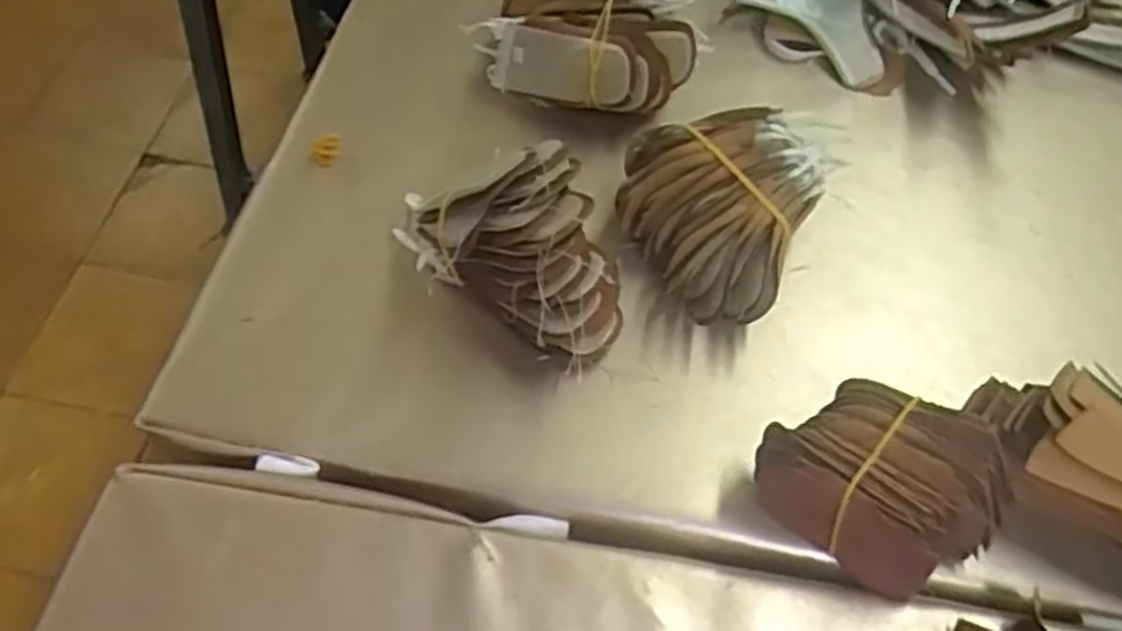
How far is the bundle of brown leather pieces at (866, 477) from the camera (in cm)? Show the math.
Edges: (771, 423), (958, 564)
True size ≈ 8.7 cm
Apparent size = √((958 − 771)² + (564 − 423)²) = 234 px
Focal length ≈ 890 px
Depth = focal length × true size / apparent size = 890 × 8.7 / 234 = 33.1 cm
